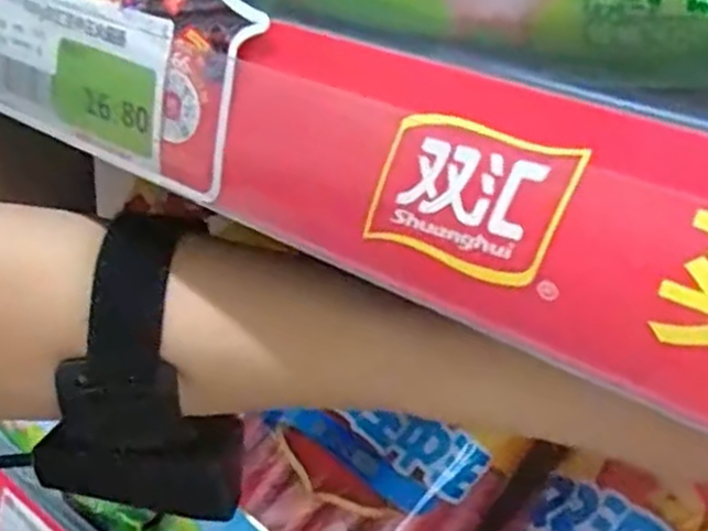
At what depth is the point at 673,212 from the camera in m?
0.149

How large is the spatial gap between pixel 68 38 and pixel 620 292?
151 mm

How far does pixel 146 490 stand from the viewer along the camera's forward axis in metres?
0.292

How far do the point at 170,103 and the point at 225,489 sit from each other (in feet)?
0.485

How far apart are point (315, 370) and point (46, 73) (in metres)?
0.112

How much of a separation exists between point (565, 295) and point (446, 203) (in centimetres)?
2.8

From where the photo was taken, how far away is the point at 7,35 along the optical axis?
9.11 inches

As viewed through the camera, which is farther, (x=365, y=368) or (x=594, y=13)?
(x=365, y=368)

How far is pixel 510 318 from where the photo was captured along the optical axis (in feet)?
0.549

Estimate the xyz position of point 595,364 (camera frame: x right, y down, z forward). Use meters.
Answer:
(0.042, 0.017, 0.160)

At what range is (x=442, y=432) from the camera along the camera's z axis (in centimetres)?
31.9

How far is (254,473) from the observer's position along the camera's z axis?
347mm

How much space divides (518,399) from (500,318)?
73mm

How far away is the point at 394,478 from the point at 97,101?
0.583 ft

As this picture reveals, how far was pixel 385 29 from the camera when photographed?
177mm

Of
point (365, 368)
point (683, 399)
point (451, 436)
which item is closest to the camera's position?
point (683, 399)

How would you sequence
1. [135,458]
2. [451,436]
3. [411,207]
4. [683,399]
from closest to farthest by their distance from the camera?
[683,399] < [411,207] < [135,458] < [451,436]

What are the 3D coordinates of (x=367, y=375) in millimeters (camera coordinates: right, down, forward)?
(3, 30, 241)

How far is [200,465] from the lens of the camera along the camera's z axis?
29.0cm

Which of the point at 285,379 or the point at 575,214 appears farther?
the point at 285,379

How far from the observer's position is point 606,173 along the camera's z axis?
0.501 feet

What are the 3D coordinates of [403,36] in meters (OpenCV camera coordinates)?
(0.010, -0.046, 0.176)
